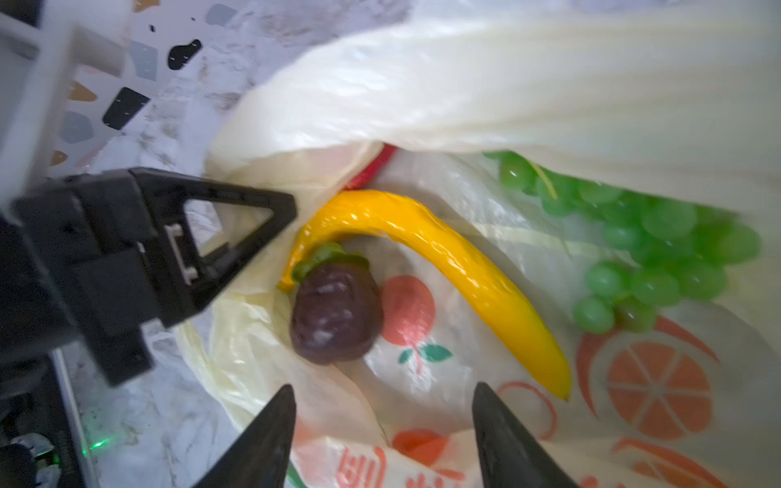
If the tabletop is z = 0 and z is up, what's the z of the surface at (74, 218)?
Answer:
5.3 inches
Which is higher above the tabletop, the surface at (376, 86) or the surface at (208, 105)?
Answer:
the surface at (376, 86)
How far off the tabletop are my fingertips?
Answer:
3.4 inches
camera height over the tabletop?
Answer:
7.4 inches
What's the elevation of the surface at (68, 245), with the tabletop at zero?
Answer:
5.2 inches
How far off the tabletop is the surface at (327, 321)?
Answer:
1.7 inches
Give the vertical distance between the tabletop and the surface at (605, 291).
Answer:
0.6 inches
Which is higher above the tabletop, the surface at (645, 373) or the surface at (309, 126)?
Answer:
the surface at (309, 126)
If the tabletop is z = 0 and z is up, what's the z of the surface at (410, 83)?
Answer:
4.6 inches
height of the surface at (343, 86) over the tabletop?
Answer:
4.4 inches
